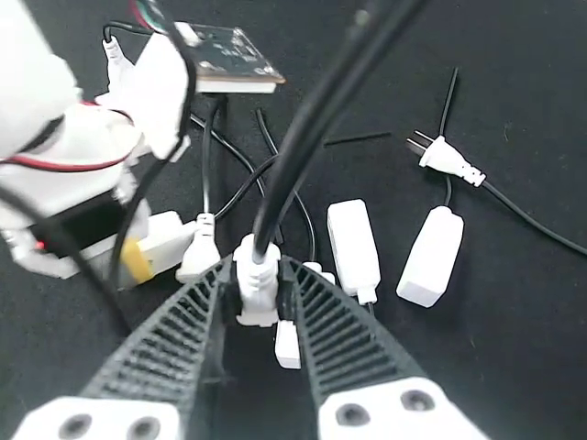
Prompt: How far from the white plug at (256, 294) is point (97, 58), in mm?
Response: Around 309mm

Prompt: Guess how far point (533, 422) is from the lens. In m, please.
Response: Around 0.200m

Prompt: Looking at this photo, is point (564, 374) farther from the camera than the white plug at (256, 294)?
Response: Yes

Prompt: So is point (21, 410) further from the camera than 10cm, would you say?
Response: Yes

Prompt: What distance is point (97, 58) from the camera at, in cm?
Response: Around 34.8cm

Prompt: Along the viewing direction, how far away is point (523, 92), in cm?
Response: Around 29.7cm

